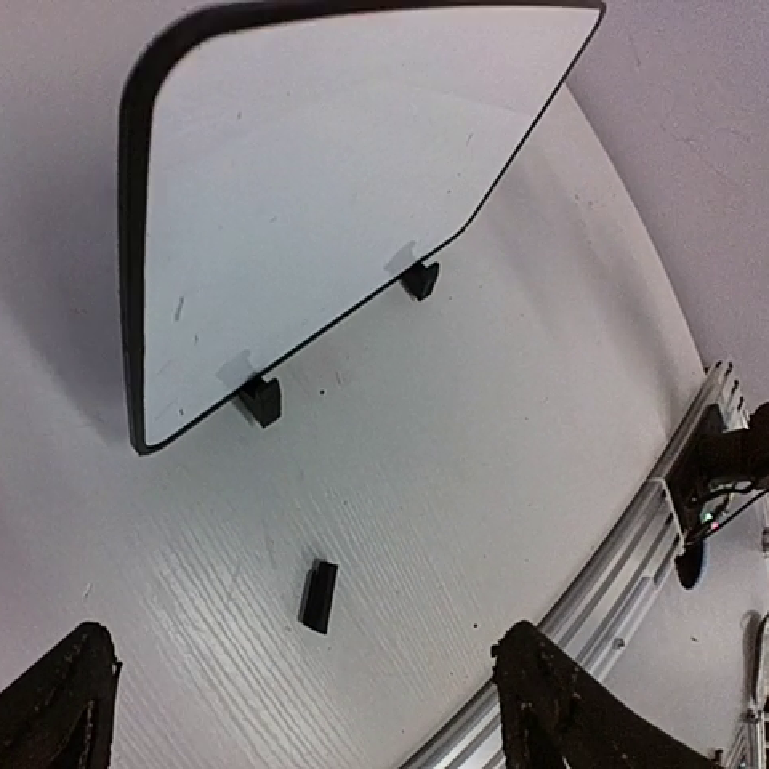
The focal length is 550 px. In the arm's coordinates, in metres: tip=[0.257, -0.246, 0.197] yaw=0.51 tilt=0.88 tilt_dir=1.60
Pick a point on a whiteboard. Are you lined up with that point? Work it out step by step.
Whiteboard: at (301, 159)
Spot straight below the gripper: (128, 575)
Gap right in the image ≈ 0.006 m
Gap up in the image ≈ 0.126 m
Image right, in the arm's axes = (cos(yaw), sin(yaw)) = (cos(0.51), sin(0.51)) = (0.873, 0.488)
Image up, in the arm's axes = (-sin(yaw), cos(yaw)) = (-0.488, 0.873)
Move = gap right · image right + gap up · image up = 0.006 · (0.873, 0.488) + 0.126 · (-0.488, 0.873) = (-0.056, 0.113) m
Goal = tip + move = (0.257, -0.246) + (-0.056, 0.113) = (0.201, -0.133) m
Length of the move = √((-0.056)² + 0.113²) = 0.126 m
Lined up (within 0.02 m)? 0.126 ≥ 0.02, so no
